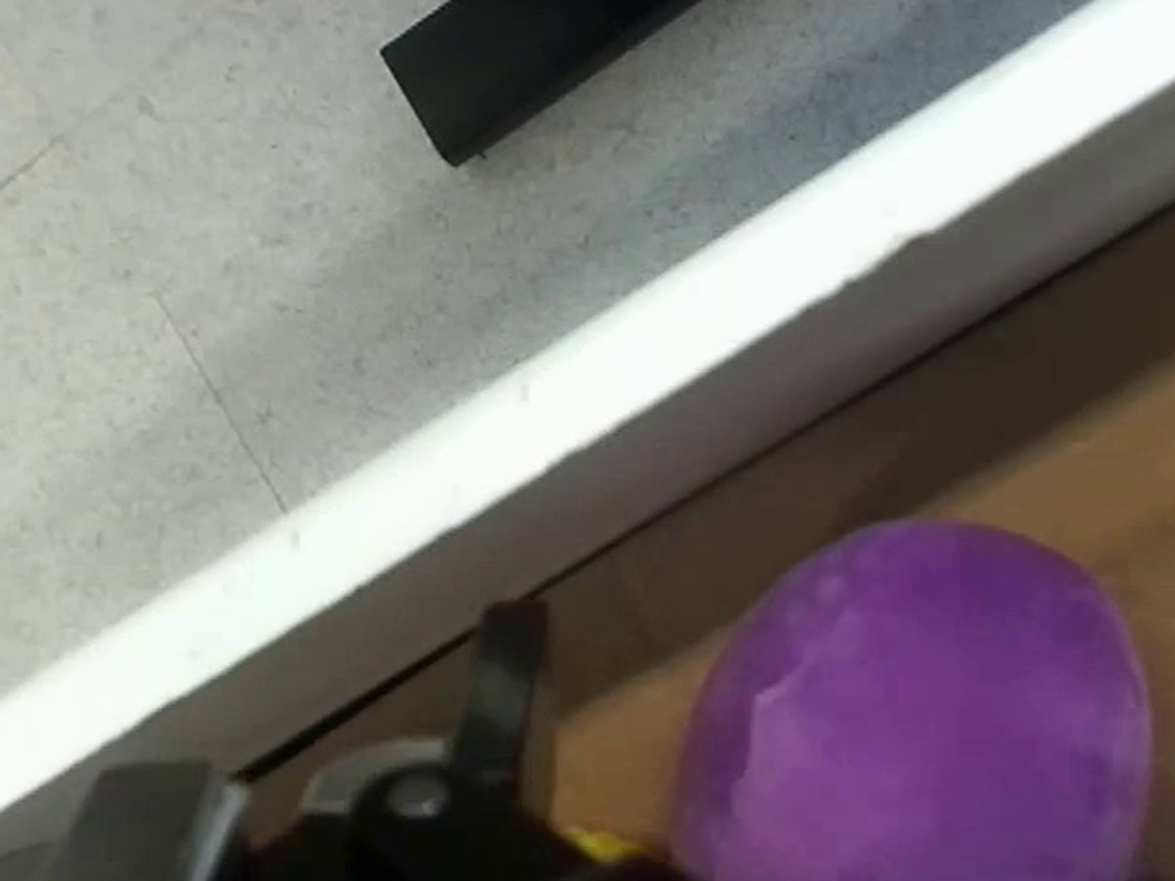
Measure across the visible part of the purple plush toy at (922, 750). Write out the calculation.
Actual size ≈ 5.4 cm
Endpoints: (691, 713), (1148, 786)
Size in pixels = √((1148 - 691)² + (786 - 713)²) = 463 px
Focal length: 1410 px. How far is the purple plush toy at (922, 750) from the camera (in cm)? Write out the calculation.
Distance = focal length · actual size / size in pixels = 1410 · 5.4 / 463 = 16.4 cm
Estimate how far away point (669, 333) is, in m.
0.151
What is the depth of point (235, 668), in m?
0.165
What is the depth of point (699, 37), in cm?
70.3
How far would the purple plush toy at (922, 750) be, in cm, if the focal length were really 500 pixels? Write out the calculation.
Distance = focal length · actual size / size in pixels = 500 · 5.4 / 463 = 5.8 cm
